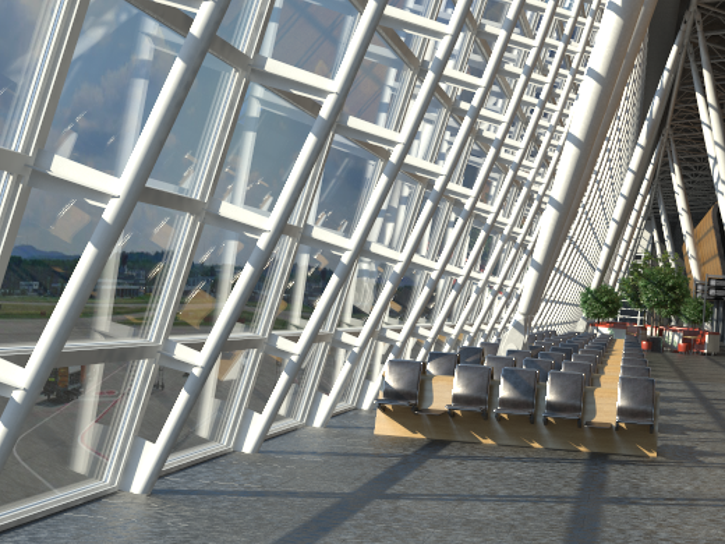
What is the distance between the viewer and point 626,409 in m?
13.7

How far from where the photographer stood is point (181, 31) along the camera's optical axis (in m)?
7.98

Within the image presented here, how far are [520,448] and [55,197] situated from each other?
7.68 meters

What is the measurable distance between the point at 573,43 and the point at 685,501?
18.7 meters

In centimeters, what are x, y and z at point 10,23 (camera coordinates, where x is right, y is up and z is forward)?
(-171, 121, 625)

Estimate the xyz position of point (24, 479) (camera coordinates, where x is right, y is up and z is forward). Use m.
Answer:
(-2.14, -1.32, 8.03)

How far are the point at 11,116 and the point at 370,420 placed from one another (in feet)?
32.2

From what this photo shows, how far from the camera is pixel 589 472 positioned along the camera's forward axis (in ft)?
39.2

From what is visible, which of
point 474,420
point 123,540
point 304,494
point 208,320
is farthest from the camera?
point 474,420

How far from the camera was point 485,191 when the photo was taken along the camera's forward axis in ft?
77.0

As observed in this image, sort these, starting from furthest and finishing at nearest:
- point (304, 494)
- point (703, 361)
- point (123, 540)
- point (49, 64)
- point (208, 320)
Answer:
point (703, 361) → point (208, 320) → point (304, 494) → point (123, 540) → point (49, 64)

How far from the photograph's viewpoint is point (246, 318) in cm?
1144

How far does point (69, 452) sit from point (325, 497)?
208cm

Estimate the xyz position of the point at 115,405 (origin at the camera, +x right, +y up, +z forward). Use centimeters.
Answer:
(-178, -97, 908)

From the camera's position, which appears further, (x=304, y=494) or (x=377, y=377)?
(x=377, y=377)

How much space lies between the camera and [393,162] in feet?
38.6

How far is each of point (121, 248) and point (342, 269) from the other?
148 inches

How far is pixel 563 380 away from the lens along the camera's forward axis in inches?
549

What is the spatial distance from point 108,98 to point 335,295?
4732mm

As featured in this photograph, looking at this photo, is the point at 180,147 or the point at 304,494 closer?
the point at 180,147

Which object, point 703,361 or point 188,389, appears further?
point 703,361

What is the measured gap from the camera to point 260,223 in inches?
365

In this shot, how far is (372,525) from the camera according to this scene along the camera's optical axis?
856 centimetres
